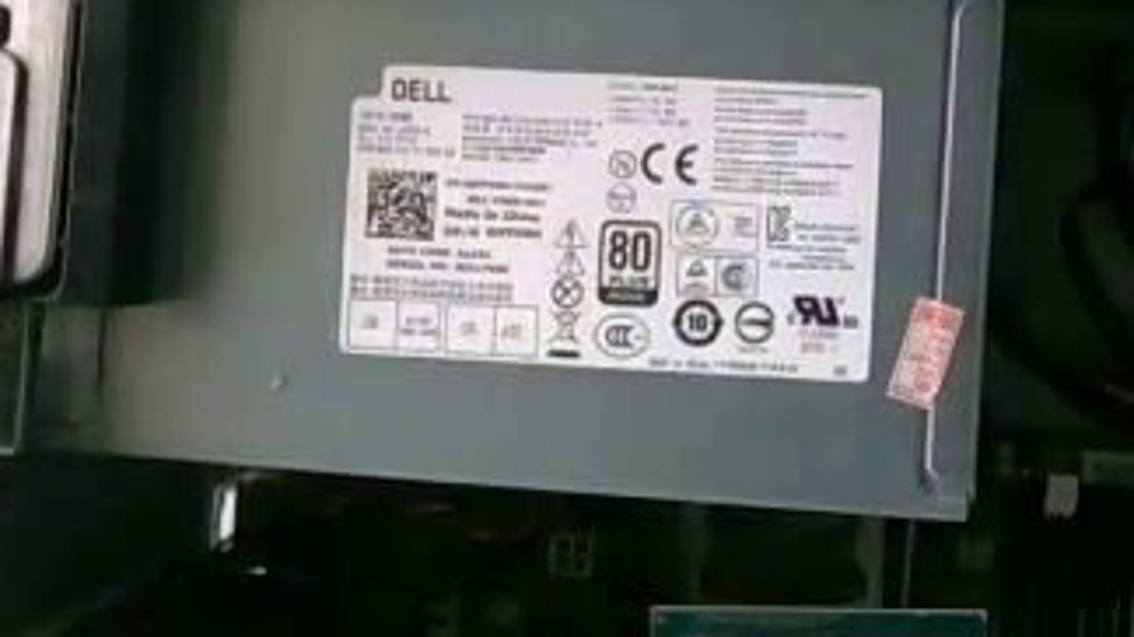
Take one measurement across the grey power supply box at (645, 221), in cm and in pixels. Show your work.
Real size ≈ 12.1 cm
Edges: (167, 185), (984, 247)
Size in the image = sqrt((984 - 167)^2 + (247 - 185)^2) = 819 px
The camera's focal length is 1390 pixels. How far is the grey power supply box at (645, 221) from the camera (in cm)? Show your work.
Distance = focal length * real size / size in the image = 1390 * 12.1 / 819 = 20.5 cm
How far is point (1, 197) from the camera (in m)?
0.191
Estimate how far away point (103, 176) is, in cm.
19.8
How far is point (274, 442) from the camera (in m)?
0.204
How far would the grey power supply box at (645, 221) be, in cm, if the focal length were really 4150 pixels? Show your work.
Distance = focal length * real size / size in the image = 4150 * 12.1 / 819 = 61.3 cm
